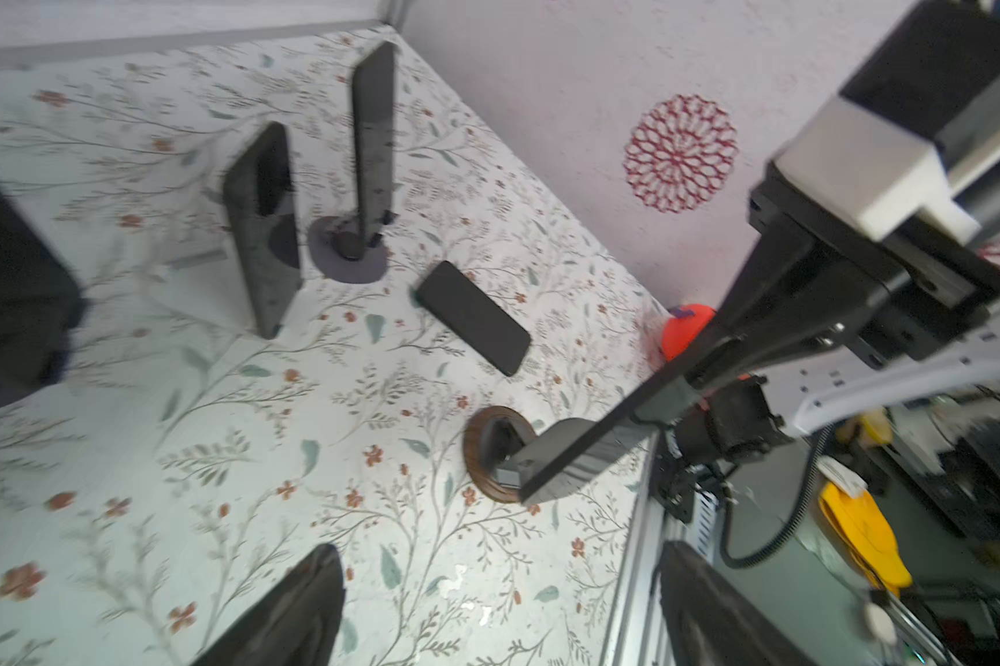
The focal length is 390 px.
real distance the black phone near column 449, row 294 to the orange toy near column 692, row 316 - 383 mm
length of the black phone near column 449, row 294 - 144 mm
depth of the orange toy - 598 mm
